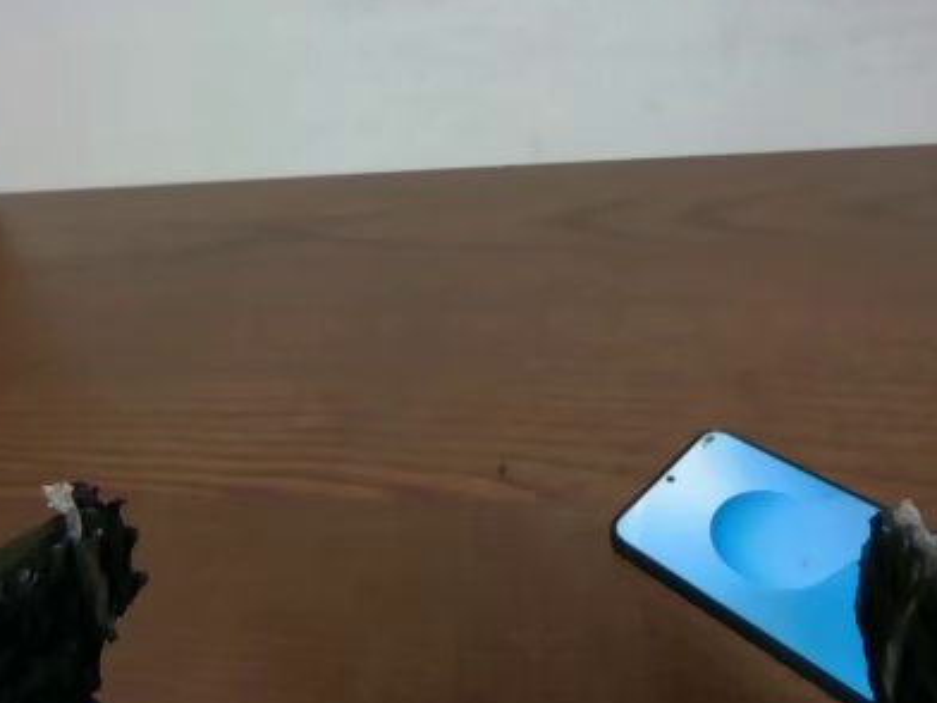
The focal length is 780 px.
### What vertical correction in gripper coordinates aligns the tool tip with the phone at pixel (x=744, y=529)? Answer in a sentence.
In the end effector's frame, the vertical correction needed to align with the phone at pixel (x=744, y=529) is 134 mm down.

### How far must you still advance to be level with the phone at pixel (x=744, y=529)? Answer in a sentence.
The approach depth from the fingertips to the phone at pixel (x=744, y=529) is about 148 mm.

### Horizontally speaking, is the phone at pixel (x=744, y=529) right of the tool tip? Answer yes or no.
yes

